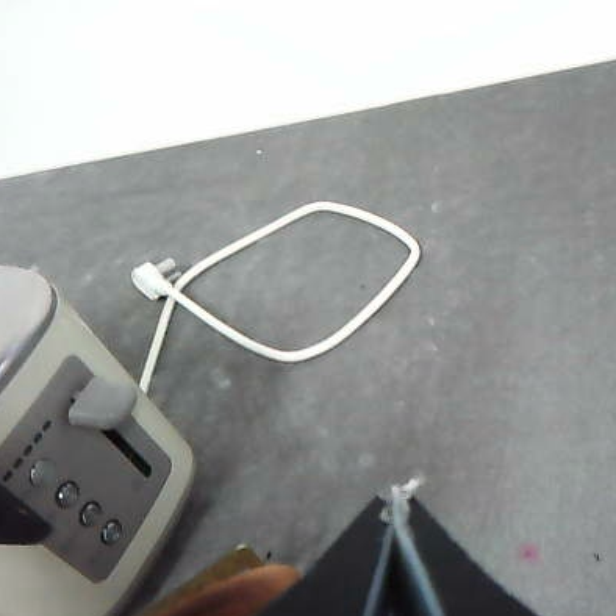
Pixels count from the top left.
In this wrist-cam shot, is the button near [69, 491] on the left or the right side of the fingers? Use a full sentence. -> The lateral correction needed for the button near [69, 491] is to the left.
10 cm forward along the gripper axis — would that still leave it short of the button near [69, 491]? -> yes
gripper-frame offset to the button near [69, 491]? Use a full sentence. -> Using the gripper's own axes, the move from the fingertips to the button near [69, 491] is 17.3 cm left, 11.7 cm down and 20.3 cm forward.
